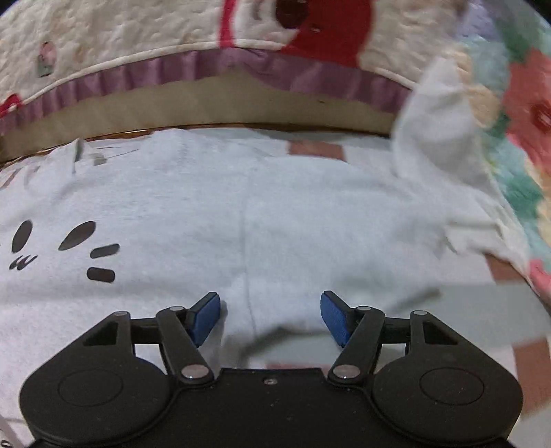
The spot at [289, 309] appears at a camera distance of 0.157 m.
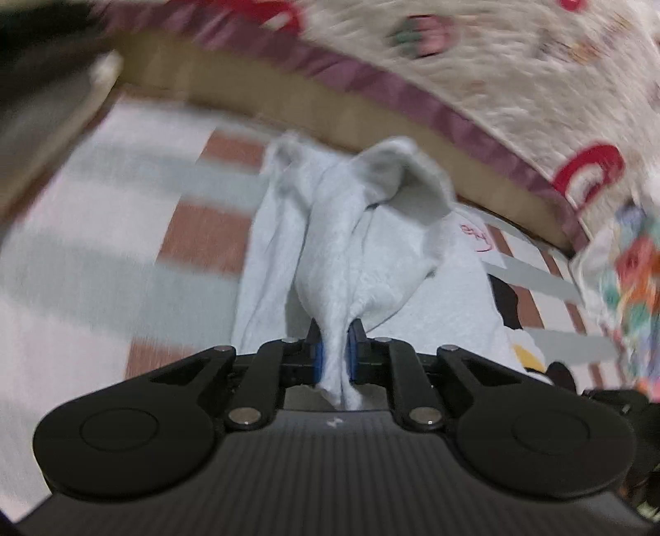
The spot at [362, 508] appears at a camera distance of 0.038 m.
